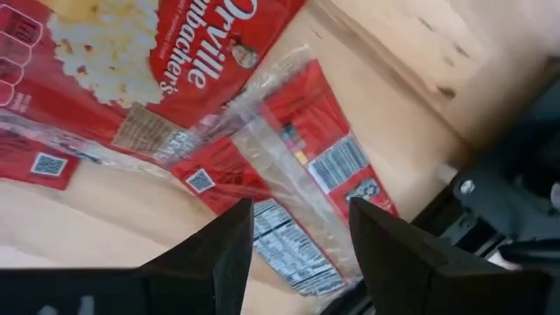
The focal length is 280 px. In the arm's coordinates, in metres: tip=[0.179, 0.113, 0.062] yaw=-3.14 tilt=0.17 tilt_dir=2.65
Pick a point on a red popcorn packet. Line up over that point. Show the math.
Red popcorn packet: pixel (36, 164)
Spot straight below the gripper: (279, 141)
Error right in the image ≈ -0.133 m
Error up in the image ≈ -0.006 m
Image right, in the arm's axes = (cos(yaw), sin(yaw)) = (cos(-3.14), sin(-3.14)) = (-1.000, -0.002)
Image up, in the arm's axes = (-sin(yaw), cos(yaw)) = (0.002, -1.000)
Move = error right · image right + error up · image up = -0.133 · (-1.000, -0.002) + (-0.006) · (0.002, -1.000) = (0.133, 0.006) m
Target = tip + move = (0.179, 0.113) + (0.133, 0.006) = (0.312, 0.119) m
Distance to move = √(0.133² + 0.006²) = 0.133 m
Already lined up (within 0.02 m)? 0.133 ≥ 0.02, so no
